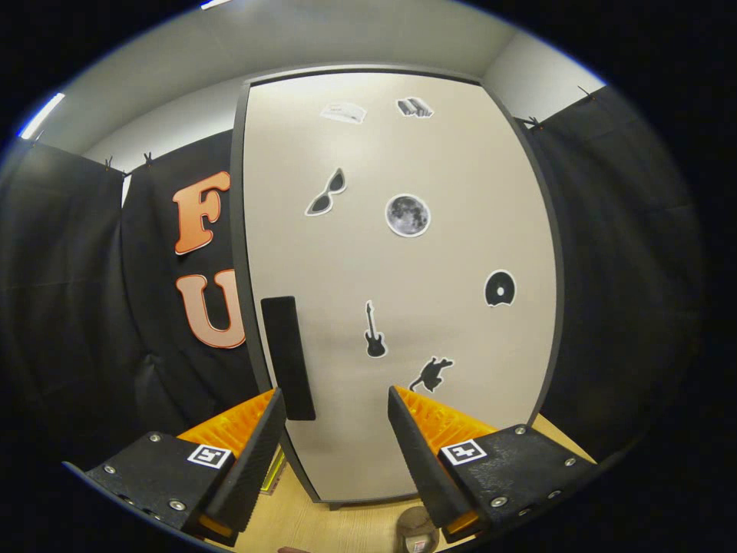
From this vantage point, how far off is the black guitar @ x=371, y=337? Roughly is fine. 23 cm
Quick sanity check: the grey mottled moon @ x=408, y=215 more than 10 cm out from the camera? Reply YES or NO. YES
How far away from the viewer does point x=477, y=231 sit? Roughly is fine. 24 cm
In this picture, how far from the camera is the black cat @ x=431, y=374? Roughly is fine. 23 cm
